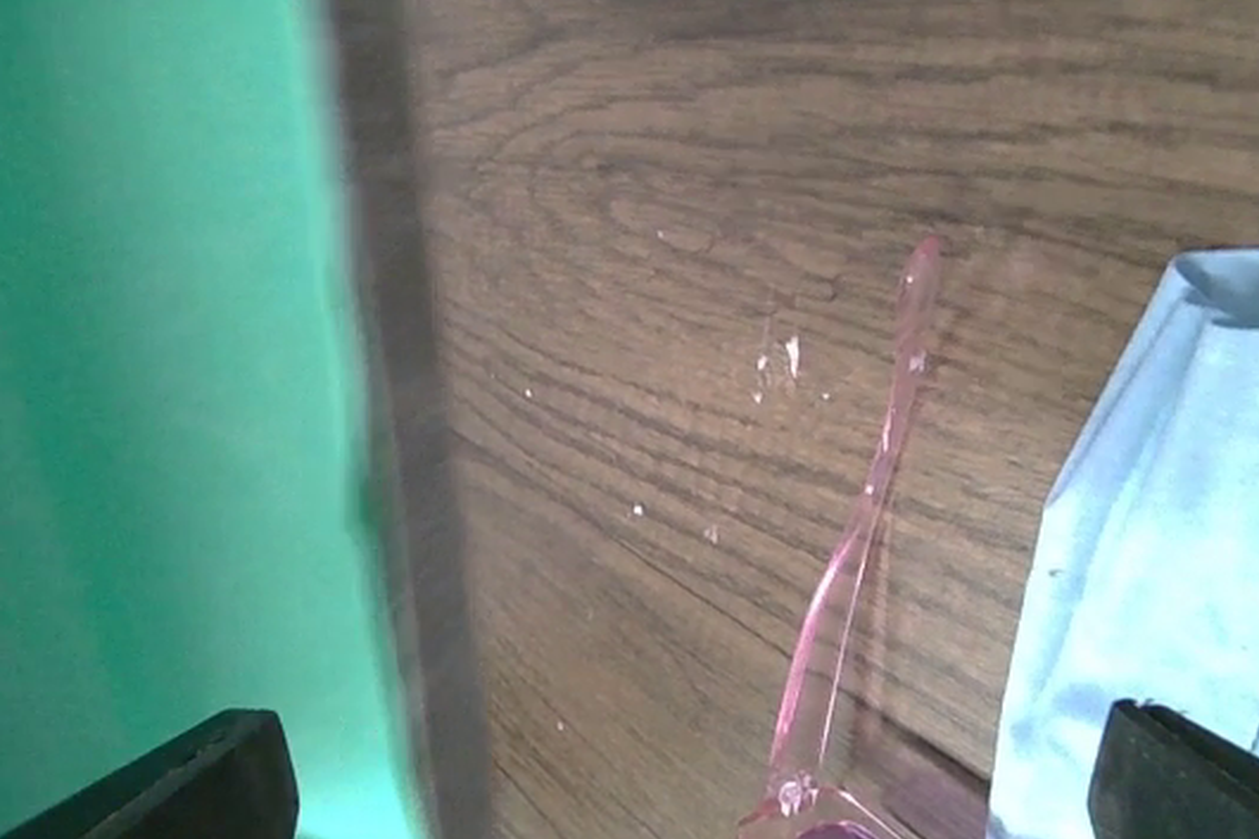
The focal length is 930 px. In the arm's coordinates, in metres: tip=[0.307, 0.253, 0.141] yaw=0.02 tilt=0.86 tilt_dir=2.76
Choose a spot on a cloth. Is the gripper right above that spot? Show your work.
Cloth: at (1238, 569)
Spot straight below the gripper: (1155, 548)
Error right in the image ≈ 0.014 m
Error up in the image ≈ -0.001 m
Image right, in the arm's axes = (cos(yaw), sin(yaw)) = (cos(0.02), sin(0.02)) = (1.000, 0.020)
Image up, in the arm's axes = (-sin(yaw), cos(yaw)) = (-0.020, 1.000)
Move = error right × image right + error up × image up = 0.014 × (1.000, 0.020) + (-0.001) × (-0.020, 1.000) = (0.014, -0.001) m
Goal = tip + move = (0.307, 0.253) + (0.014, -0.001) = (0.321, 0.252) m
Length of the move = √(0.014² + (-0.001)²) = 0.014 m
Lined up (within 0.02 m)? 0.014 < 0.02, so yes
